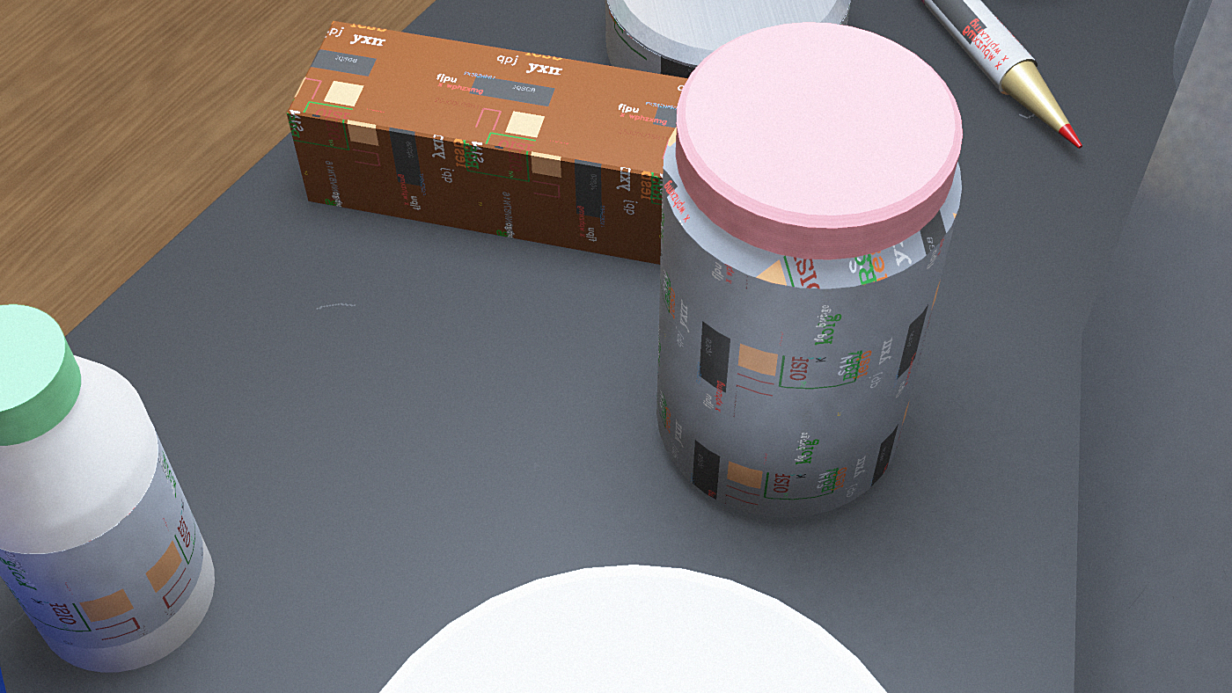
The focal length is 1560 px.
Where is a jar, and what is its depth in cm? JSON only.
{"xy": [801, 262], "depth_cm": 35.9}
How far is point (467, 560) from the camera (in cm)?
44.3
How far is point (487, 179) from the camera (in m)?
0.49
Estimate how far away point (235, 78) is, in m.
1.52
